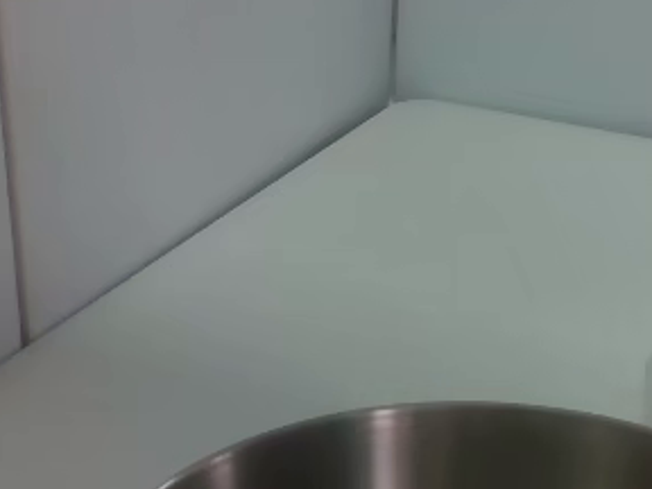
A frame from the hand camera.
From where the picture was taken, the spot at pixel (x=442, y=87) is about 0.929 meters away.
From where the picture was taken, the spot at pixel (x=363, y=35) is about 0.877 meters away.
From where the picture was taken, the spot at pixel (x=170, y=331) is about 0.641 meters away.
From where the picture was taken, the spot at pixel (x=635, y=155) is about 0.852 meters away.
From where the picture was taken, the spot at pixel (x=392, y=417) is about 0.418 meters away.
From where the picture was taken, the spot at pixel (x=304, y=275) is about 0.697 meters away.
